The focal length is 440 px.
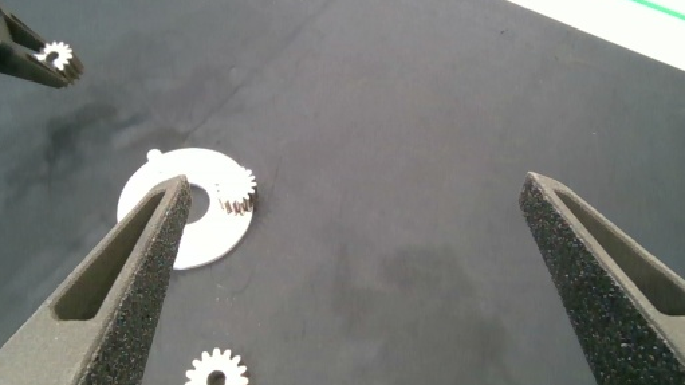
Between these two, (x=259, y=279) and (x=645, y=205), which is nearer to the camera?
(x=259, y=279)

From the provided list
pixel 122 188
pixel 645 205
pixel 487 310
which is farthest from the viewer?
pixel 645 205

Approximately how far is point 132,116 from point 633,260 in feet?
1.70

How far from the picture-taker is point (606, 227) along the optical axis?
0.10 m

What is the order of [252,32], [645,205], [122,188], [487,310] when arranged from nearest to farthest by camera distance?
[487,310] < [122,188] < [645,205] < [252,32]

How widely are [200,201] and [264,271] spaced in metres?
0.10

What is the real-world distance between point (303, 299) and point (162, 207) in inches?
12.55

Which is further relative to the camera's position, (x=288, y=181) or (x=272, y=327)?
(x=288, y=181)

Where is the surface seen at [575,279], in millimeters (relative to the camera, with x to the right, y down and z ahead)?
(53, 20, 101)

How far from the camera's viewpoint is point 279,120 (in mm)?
513

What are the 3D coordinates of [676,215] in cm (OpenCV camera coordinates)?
(36.2, 2.5, 49.4)

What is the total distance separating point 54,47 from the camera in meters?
0.42

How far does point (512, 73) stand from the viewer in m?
0.58

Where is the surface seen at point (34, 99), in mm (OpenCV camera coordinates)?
(-370, -111, 500)

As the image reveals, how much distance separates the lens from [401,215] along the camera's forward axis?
464 millimetres

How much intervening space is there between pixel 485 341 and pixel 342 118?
0.29 meters

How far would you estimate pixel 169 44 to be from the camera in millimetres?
561

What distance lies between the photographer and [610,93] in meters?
0.58

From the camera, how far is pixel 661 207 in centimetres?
49.7

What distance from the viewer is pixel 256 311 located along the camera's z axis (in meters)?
0.40

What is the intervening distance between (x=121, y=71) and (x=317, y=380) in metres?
0.43

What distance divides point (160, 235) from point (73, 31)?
0.60 metres

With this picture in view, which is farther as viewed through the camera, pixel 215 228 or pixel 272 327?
pixel 215 228
